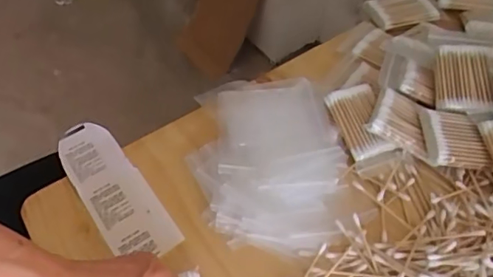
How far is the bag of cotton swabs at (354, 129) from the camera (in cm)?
48.7
